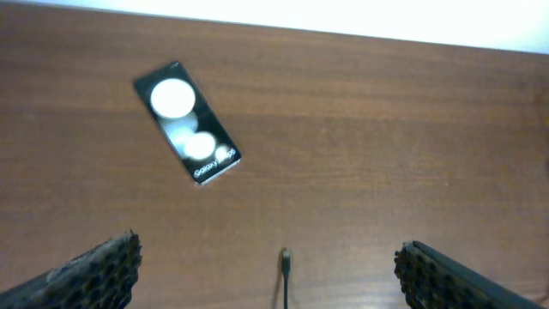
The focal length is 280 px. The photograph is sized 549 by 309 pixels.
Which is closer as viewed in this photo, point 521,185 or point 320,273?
point 320,273

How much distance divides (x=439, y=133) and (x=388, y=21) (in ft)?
0.638

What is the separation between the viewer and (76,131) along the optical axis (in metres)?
0.348

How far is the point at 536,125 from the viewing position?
0.486 meters

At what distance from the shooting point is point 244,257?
0.348m

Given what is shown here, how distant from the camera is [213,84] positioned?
395 mm

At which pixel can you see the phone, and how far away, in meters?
(189, 123), 0.368 meters

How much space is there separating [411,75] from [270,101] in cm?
24.7

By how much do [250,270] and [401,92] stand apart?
0.357 metres

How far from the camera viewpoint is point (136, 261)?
0.308ft

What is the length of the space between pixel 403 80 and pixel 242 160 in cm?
29.8

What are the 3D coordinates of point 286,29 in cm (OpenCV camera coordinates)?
(1.9, -19.8, 43.8)

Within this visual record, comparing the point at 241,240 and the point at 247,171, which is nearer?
the point at 241,240

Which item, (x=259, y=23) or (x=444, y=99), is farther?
(x=444, y=99)

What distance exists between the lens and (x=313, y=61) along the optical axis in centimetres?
43.4

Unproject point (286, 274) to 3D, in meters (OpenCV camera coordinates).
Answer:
(0.015, 0.150, 0.349)

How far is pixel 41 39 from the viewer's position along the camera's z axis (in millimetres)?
367

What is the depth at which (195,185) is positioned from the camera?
35.8cm
